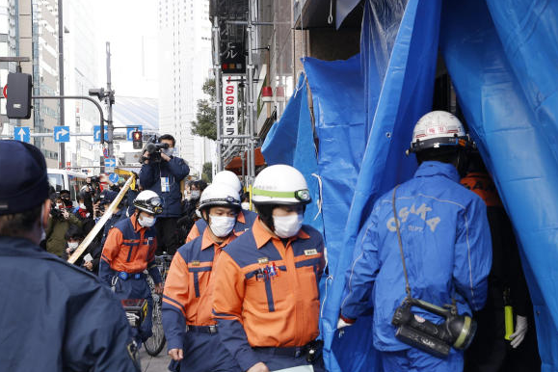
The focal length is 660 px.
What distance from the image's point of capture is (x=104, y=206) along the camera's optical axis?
1489cm

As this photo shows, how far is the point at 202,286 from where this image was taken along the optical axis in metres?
4.46

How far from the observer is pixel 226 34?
2437 centimetres

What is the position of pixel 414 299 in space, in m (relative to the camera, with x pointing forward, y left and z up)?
(3.05, -0.63, -0.53)

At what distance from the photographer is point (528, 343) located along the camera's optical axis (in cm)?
456

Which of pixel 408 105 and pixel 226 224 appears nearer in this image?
pixel 408 105

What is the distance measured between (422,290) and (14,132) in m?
30.9

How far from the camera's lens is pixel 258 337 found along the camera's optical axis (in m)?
3.39

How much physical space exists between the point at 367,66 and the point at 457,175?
155cm

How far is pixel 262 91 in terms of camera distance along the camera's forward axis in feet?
45.4

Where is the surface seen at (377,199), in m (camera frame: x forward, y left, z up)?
(3.51, -0.52, -0.07)

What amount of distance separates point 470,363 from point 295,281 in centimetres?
115

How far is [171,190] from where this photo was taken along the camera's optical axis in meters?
9.40

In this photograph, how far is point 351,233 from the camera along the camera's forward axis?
3.52m

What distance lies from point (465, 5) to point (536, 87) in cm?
119

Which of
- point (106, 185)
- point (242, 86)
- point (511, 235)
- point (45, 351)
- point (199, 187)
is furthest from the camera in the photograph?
point (242, 86)

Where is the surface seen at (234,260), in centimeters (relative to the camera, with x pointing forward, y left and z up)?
(346, 23, -39)

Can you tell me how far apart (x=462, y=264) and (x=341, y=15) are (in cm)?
239

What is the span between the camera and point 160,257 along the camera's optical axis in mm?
9750

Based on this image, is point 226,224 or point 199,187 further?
point 199,187

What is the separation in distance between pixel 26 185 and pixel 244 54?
24775mm

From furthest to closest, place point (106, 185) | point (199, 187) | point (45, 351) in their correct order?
point (106, 185), point (199, 187), point (45, 351)

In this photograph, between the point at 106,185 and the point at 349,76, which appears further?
the point at 106,185
